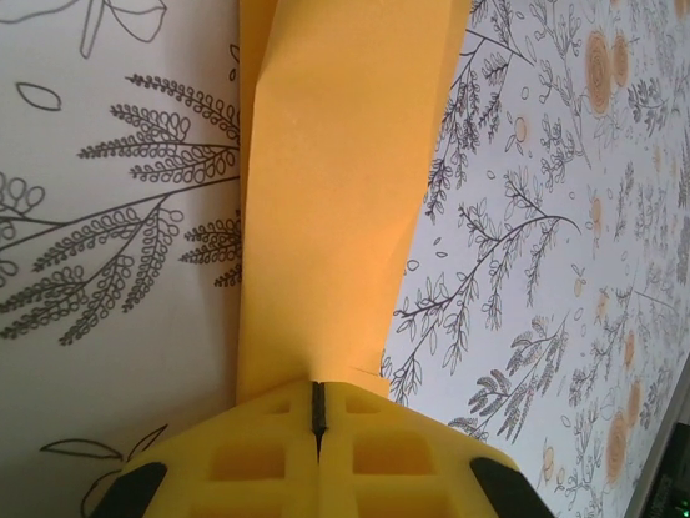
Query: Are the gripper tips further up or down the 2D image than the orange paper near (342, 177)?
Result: down
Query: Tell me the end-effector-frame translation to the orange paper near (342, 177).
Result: 0.2 in to the right / 1.6 in up / 0.5 in forward
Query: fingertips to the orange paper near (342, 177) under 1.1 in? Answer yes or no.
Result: no
